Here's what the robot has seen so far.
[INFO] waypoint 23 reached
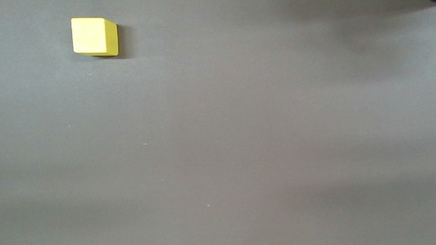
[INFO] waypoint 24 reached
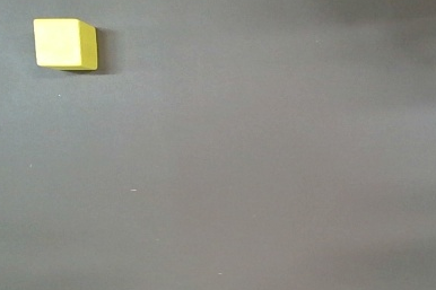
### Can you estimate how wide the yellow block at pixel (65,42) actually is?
The yellow block at pixel (65,42): about 6.7 cm.

